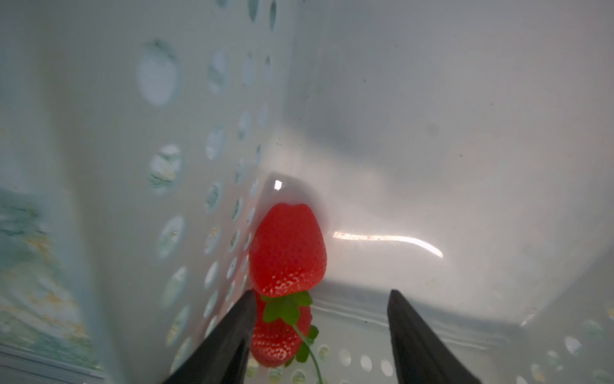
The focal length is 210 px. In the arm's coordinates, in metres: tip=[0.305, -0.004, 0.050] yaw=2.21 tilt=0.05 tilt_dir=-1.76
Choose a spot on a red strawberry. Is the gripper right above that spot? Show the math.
Red strawberry: at (288, 251)
Spot straight below the gripper: (318, 270)
Offset right in the picture ≈ -0.015 m
Offset up in the picture ≈ 0.010 m
Picture right, in the arm's axes = (cos(yaw), sin(yaw)) = (cos(2.21), sin(2.21)) = (-0.597, 0.803)
Picture up, in the arm's axes = (-sin(yaw), cos(yaw)) = (-0.803, -0.597)
Move = offset right × picture right + offset up × picture up = -0.015 × (-0.597, 0.803) + 0.010 × (-0.803, -0.597) = (0.001, -0.018) m
Goal = tip + move = (0.305, -0.004) + (0.001, -0.018) = (0.306, -0.022) m
Distance to move = √(0.001² + (-0.018)²) = 0.018 m
Lined up (within 0.02 m)? 0.018 < 0.02, so yes
